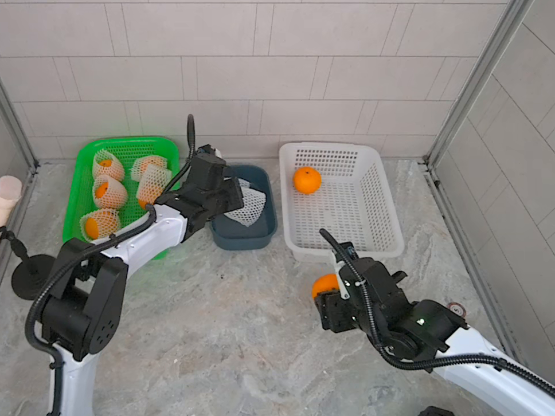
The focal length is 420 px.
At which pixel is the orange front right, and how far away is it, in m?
(307, 180), 1.122 m
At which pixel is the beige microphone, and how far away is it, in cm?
(6, 189), 76.3 cm
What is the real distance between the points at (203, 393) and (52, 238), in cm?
52.2
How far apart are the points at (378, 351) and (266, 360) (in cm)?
33.3
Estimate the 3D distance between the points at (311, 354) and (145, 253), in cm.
46.5
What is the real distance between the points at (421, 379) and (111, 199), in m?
0.787
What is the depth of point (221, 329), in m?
0.907
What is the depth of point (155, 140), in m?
1.124
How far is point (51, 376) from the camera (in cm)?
57.4
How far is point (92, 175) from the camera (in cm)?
112.8
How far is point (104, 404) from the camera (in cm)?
80.7
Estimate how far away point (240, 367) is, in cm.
85.6
